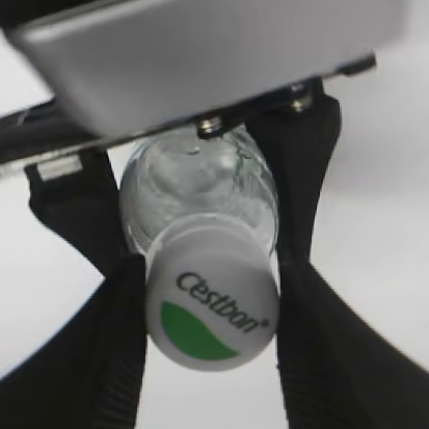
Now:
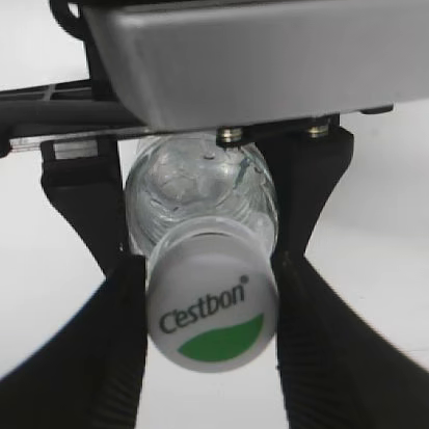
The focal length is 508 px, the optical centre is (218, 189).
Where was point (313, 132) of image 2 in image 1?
[296, 106]
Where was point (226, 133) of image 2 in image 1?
[206, 124]
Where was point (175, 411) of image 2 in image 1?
[211, 409]
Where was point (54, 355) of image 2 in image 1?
on the gripper
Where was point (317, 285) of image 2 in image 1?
on the gripper
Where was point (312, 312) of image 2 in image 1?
on the gripper
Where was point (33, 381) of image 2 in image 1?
on the gripper
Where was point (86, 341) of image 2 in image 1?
on the gripper
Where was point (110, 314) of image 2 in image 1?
on the gripper
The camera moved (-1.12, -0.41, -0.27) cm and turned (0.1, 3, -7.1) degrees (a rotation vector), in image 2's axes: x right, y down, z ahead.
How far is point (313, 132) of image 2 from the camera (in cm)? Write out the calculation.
Same point in image 1: (296, 106)
Lens distortion: small
With the camera's turn undone = (296, 106) rotated by (-0.1, -3, 7.1) degrees = (279, 116)
Disparity in x = 279 − 313 = -34 px
Pixels from centre = 279 − 218 = 61 px
Depth = (focal length × move right − pixels from centre × move ahead) / disparity = (508 × (-1.12) − 61 × (-0.27)) / (-34) = (-568.96 − (-16.47)) / (-34) = -552.49 / (-34) = 16.2 cm
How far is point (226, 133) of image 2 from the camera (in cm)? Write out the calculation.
Same point in image 1: (206, 124)
Lens distortion: small
With the camera's turn undone = (206, 124) rotated by (-0.1, -3, 7.1) degrees = (188, 122)
Disparity in x = 188 − 226 = -38 px
Pixels from centre = 188 − 218 = -30 px
Depth = (focal length × move right − pixels from centre × move ahead) / disparity = (508 × (-1.12) − (-30) × (-0.27)) / (-38) = (-568.96 − 8.1) / (-38) = -577.06 / (-38) = 15.2 cm
